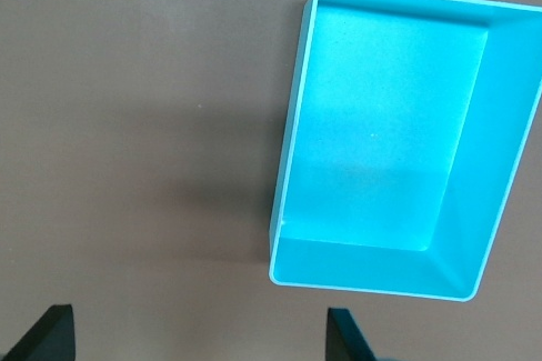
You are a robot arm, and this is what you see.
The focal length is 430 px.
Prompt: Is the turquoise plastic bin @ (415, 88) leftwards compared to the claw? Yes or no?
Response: no

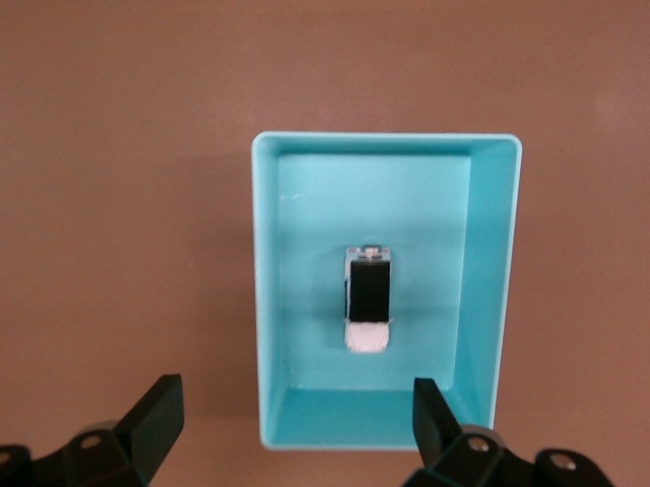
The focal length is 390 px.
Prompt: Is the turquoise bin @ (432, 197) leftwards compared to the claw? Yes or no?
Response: no

